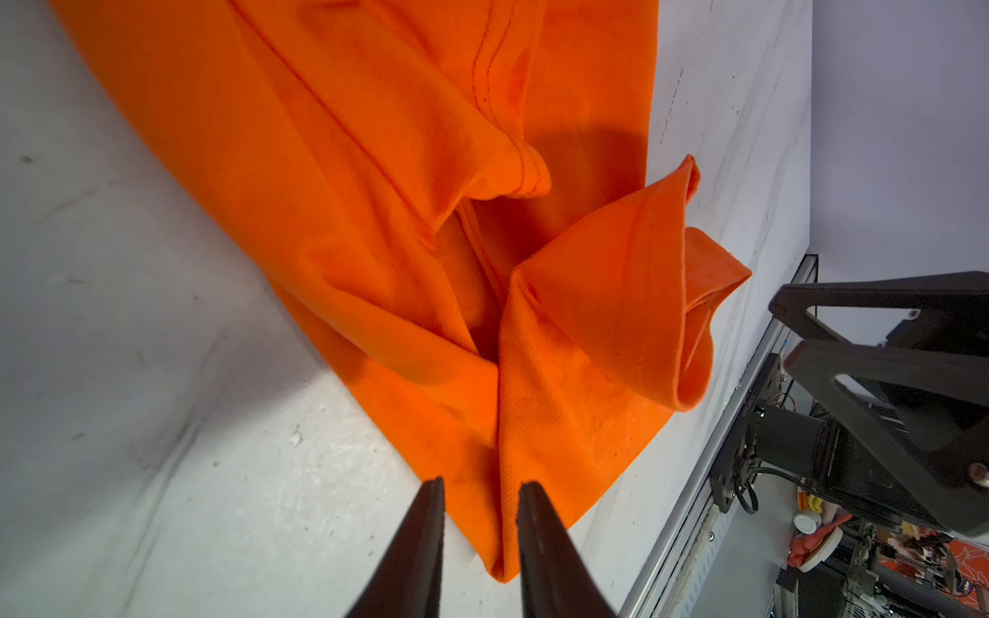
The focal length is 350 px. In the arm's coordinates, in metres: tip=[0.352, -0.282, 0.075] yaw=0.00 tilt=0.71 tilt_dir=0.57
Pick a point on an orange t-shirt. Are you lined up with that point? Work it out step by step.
Orange t-shirt: pixel (369, 132)
Spot straight below the gripper: (410, 428)
Offset right in the picture ≈ -0.017 m
Offset up in the picture ≈ 0.097 m
Picture right, in the arm's axes = (cos(yaw), sin(yaw)) = (cos(0.00), sin(0.00)) = (1.000, 0.000)
Picture up, in the arm's axes = (-sin(yaw), cos(yaw)) = (0.000, 1.000)
Move = offset right × picture right + offset up × picture up = -0.017 × (1.000, 0.000) + 0.097 × (0.000, 1.000) = (-0.017, 0.097) m
New position = tip + move = (0.352, -0.282) + (-0.017, 0.097) = (0.335, -0.185) m
Length of the move = √((-0.017)² + 0.097²) = 0.098 m
Lined up (within 0.02 m)? 0.098 ≥ 0.02, so no
